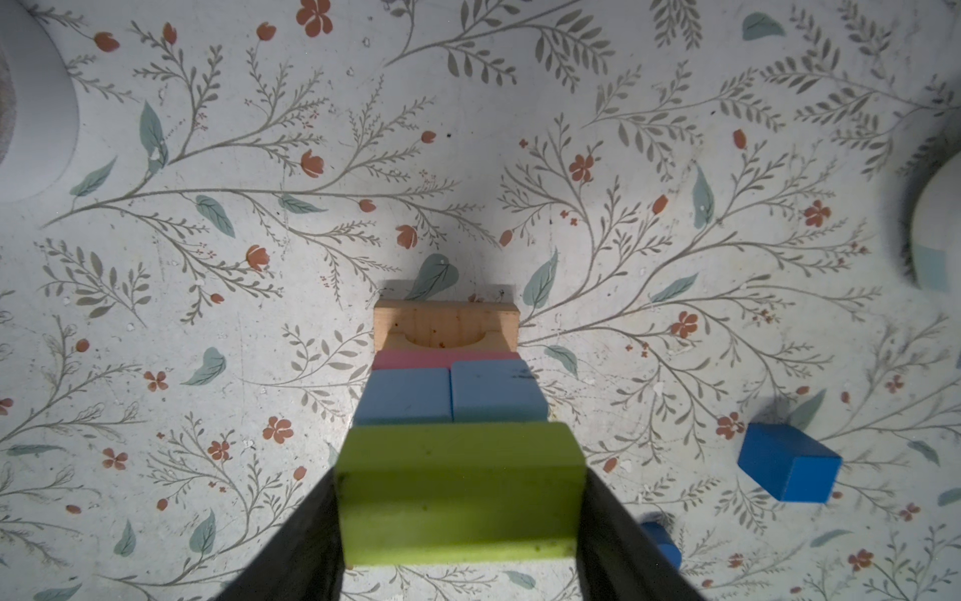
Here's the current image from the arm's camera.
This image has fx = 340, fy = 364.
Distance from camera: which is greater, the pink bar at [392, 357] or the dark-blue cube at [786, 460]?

the dark-blue cube

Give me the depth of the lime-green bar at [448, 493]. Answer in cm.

roughly 8.1 cm

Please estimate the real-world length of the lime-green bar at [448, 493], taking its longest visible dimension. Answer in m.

roughly 0.059 m

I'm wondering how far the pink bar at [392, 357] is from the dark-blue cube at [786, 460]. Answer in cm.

roughly 23.1 cm

